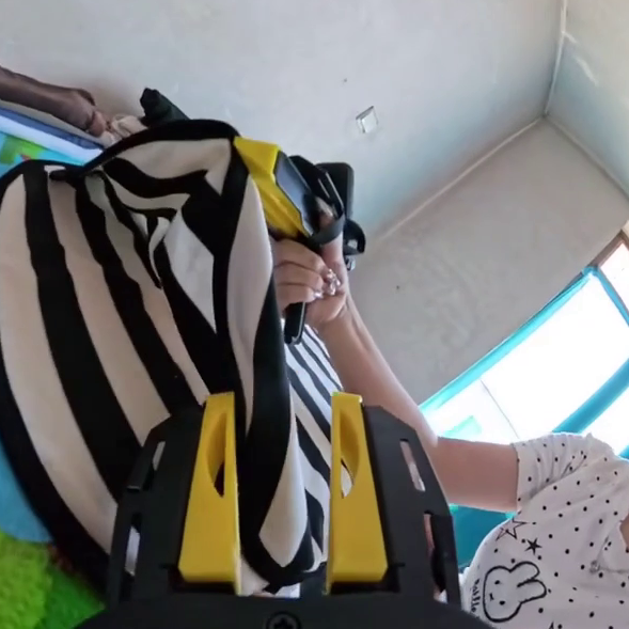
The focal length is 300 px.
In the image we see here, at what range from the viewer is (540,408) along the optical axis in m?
2.250

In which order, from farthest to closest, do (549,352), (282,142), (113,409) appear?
(549,352) → (282,142) → (113,409)

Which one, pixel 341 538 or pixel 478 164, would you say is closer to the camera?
pixel 341 538

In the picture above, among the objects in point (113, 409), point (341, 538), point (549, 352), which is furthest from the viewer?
point (549, 352)

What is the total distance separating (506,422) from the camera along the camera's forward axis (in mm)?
2356

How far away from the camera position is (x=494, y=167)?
2.475 metres

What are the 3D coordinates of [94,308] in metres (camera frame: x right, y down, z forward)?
(-0.193, -0.016, 0.225)

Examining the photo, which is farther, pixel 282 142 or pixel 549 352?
pixel 549 352

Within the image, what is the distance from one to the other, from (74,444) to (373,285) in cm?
277.1

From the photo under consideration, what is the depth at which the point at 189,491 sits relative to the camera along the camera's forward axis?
6.6 centimetres

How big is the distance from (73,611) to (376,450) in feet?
0.528

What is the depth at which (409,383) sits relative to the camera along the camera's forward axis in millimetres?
2517

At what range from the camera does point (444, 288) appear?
100.48 inches

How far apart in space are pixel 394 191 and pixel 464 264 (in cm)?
86.9

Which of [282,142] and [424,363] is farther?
[424,363]

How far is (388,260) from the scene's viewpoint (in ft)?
9.078

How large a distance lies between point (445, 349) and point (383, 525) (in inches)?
105.83

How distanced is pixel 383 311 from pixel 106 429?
2688 millimetres

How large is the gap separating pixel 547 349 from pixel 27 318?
3169 mm

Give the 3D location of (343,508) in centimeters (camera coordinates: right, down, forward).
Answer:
(0.8, 4.9, 6.5)

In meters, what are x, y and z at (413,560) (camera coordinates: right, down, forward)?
(0.025, 0.055, 0.052)

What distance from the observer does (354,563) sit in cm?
5.1

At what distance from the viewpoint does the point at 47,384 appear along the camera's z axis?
13.9 cm
